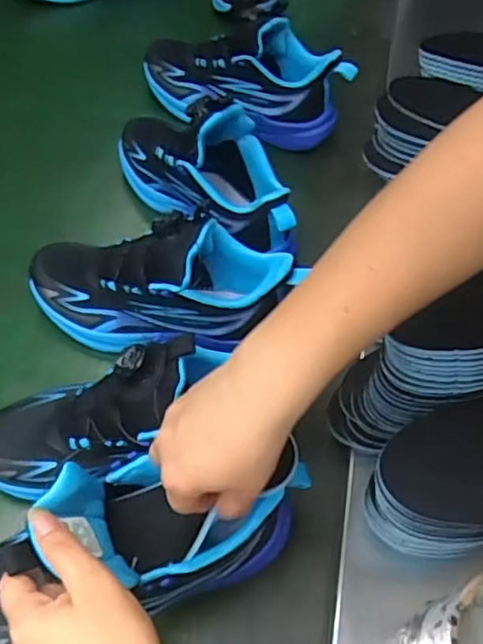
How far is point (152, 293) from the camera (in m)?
0.488
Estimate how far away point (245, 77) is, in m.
0.661
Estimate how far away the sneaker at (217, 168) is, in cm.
60.0
